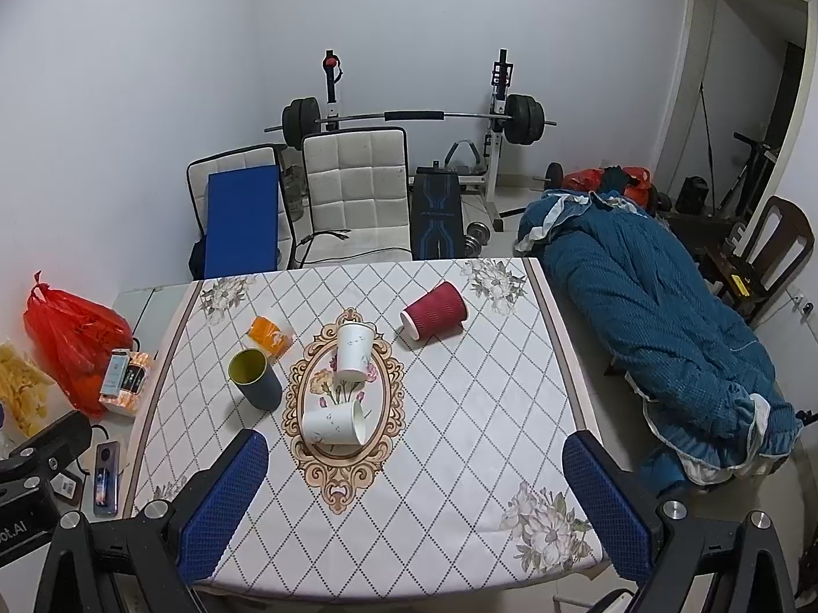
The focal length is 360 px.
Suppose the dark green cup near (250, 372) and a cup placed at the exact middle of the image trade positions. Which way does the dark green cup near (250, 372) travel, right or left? right
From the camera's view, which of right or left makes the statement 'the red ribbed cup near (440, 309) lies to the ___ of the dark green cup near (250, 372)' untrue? left
